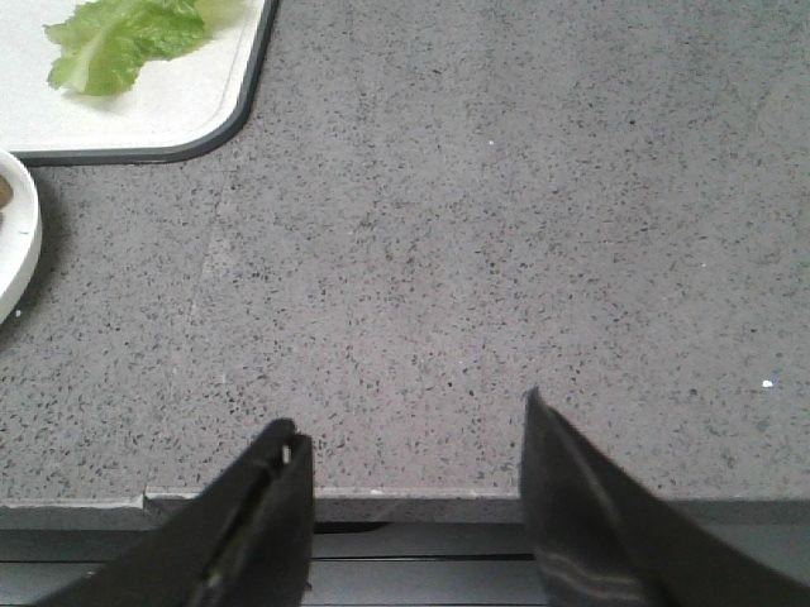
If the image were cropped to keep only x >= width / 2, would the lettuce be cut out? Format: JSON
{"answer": "yes"}
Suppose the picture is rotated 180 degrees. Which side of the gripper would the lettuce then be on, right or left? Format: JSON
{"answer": "right"}
